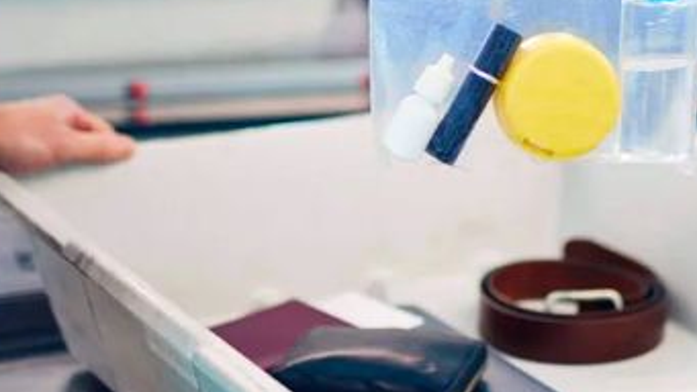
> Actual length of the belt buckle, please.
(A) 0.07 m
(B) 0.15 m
A
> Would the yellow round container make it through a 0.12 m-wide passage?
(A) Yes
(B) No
A
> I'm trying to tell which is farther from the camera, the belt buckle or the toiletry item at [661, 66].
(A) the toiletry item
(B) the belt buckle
B
